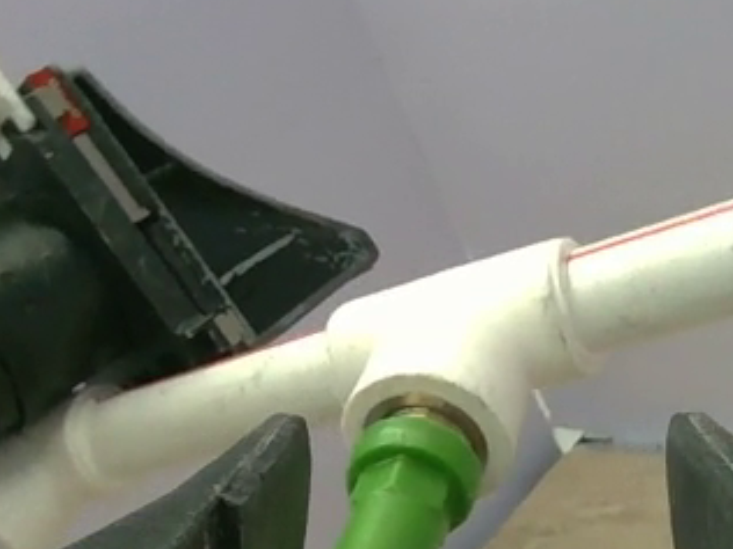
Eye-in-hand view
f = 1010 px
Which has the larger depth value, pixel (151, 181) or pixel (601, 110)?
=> pixel (601, 110)
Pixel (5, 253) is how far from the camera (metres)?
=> 0.282
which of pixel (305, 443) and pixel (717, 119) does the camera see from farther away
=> pixel (717, 119)
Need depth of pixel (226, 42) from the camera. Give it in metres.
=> 0.752
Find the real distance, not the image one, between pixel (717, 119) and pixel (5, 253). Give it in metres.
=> 0.500
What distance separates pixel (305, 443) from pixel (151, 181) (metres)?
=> 0.185
